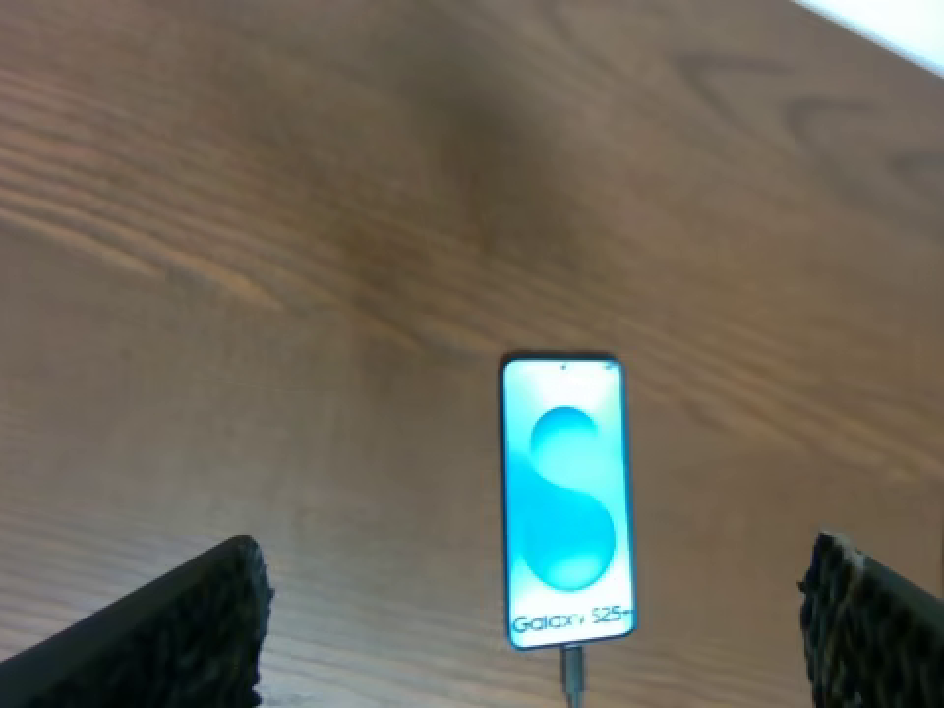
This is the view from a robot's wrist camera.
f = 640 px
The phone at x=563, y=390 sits 36.9 centimeters from the camera.
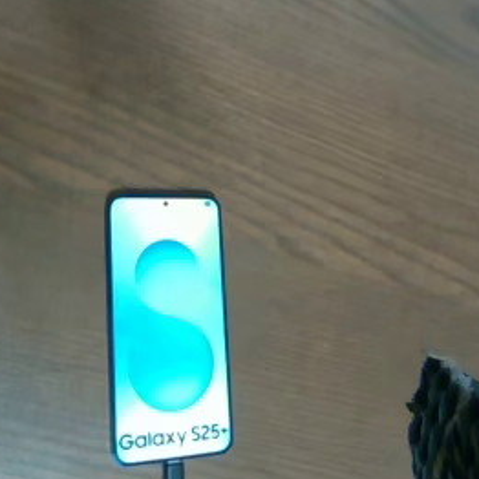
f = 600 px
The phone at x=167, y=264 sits 36.7 centimeters from the camera.
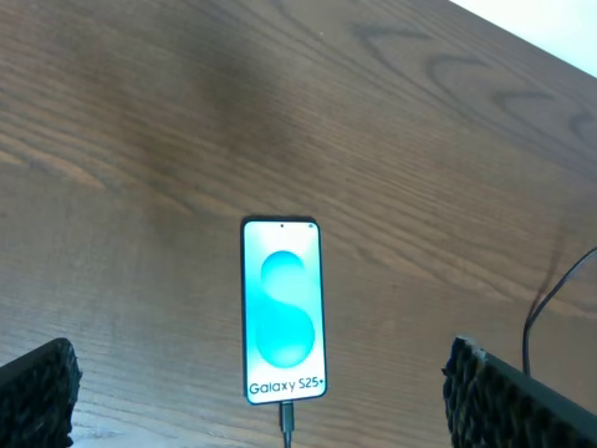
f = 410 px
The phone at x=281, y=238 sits 36.7 centimeters from the camera.
